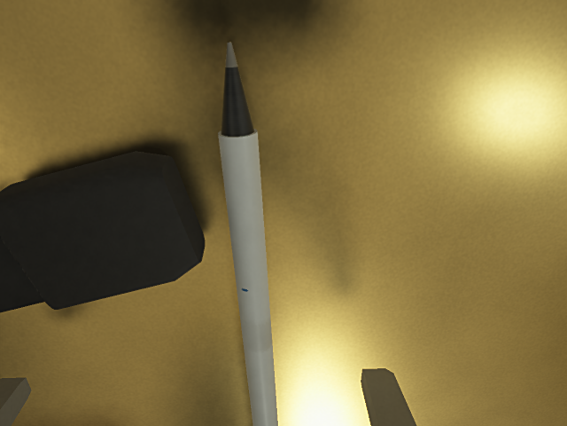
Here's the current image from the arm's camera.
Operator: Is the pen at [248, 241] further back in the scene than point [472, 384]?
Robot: No
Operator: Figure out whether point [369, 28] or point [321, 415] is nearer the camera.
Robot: Point [369, 28]
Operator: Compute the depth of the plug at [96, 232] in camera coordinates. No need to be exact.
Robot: 7 centimeters
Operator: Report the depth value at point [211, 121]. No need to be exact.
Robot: 7 centimeters
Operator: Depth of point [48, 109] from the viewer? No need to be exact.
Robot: 7 centimeters
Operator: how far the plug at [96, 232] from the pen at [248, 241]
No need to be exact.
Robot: 3 centimeters
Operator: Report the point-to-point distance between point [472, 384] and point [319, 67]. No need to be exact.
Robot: 10 centimeters
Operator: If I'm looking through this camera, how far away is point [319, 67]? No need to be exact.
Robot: 7 centimeters
